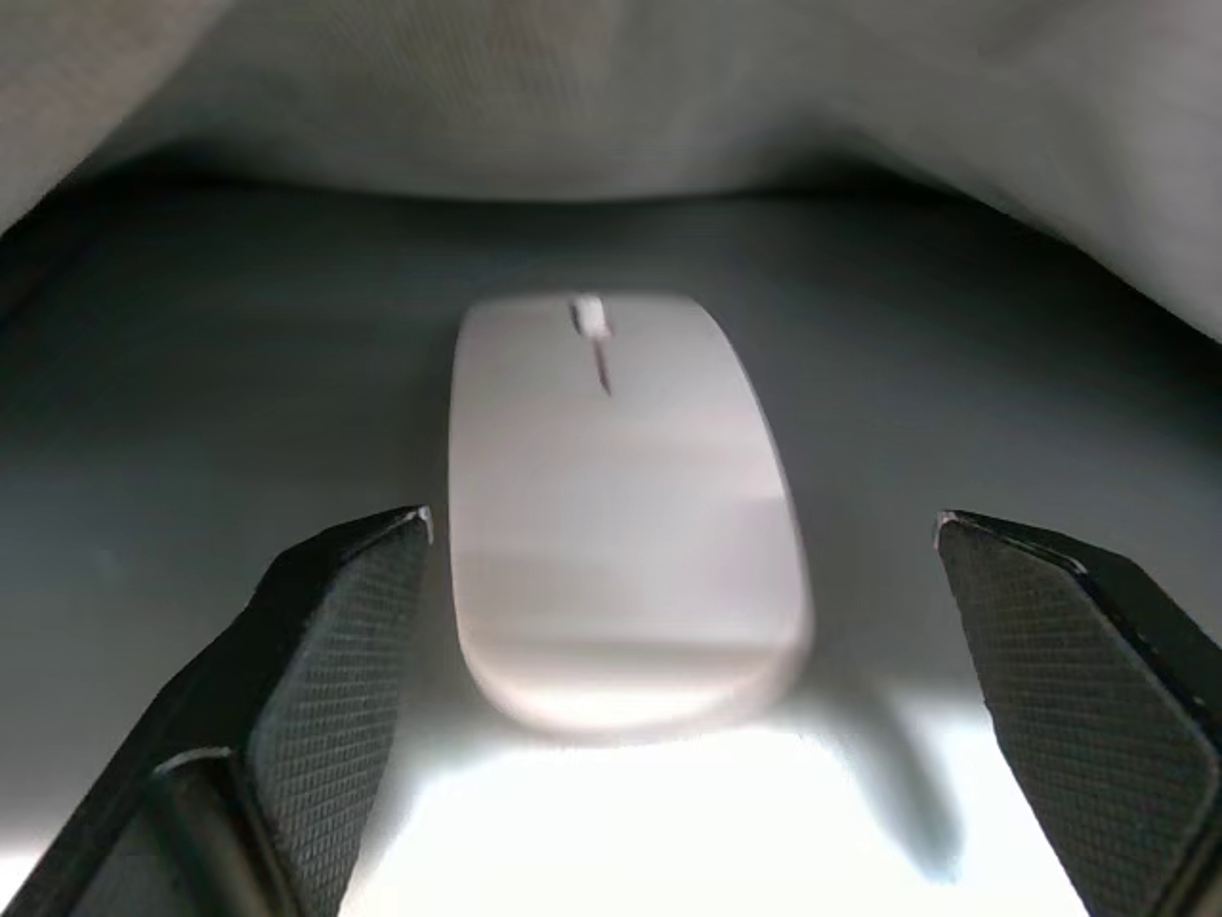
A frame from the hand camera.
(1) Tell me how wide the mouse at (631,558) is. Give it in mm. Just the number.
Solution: 54
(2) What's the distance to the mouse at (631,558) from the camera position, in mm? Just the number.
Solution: 109
